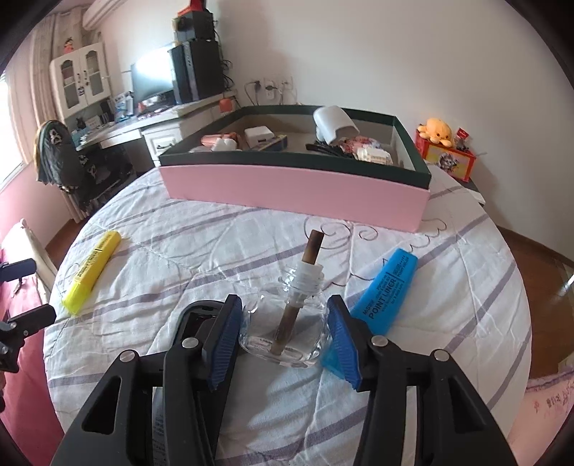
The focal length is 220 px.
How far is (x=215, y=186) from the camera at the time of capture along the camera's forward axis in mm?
216

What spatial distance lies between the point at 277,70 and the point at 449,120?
3.361 feet

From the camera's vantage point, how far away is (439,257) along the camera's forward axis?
15.4 cm

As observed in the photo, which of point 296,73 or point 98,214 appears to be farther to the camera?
point 296,73

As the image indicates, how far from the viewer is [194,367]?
6.5 cm

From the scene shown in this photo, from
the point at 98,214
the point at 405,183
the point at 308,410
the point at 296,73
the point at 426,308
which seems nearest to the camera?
the point at 308,410

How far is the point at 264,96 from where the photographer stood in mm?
1110

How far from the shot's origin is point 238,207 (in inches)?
8.67

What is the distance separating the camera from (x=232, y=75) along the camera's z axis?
1059mm

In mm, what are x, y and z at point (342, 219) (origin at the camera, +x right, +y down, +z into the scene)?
(55, -24, 195)

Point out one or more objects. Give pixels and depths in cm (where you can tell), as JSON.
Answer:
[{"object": "pink box", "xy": [287, 190], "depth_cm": 19.4}, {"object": "clear glass bottle", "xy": [287, 323]}, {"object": "blue highlighter", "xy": [385, 290], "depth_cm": 12.6}, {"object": "red box", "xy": [442, 150], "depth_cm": 80.4}]

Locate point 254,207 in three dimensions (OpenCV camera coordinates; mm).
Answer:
(-28, -39, 219)

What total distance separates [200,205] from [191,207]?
11 millimetres

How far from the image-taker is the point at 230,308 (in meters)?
0.099

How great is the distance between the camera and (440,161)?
0.852 meters

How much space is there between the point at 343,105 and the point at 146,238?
1241mm

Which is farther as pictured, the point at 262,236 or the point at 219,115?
the point at 219,115

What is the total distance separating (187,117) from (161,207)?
0.912 m
